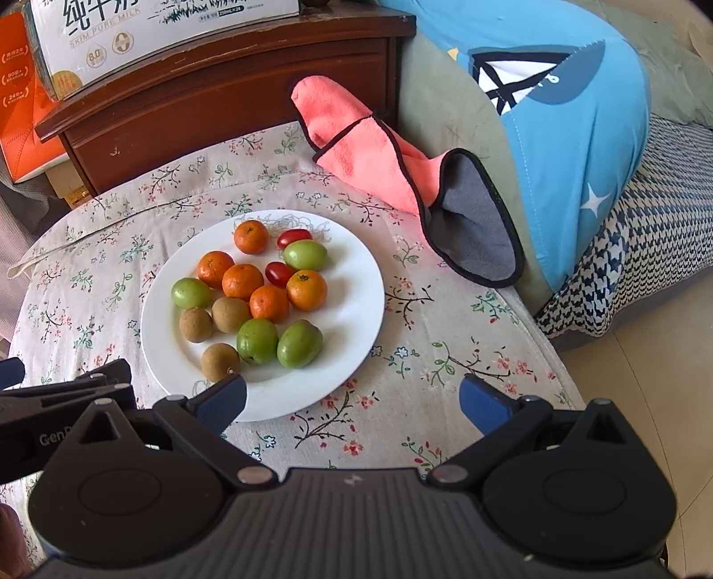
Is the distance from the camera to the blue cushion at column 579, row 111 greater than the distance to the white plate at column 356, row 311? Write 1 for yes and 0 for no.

0

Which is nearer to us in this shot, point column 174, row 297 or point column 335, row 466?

Point column 335, row 466

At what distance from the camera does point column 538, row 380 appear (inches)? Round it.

9 inches

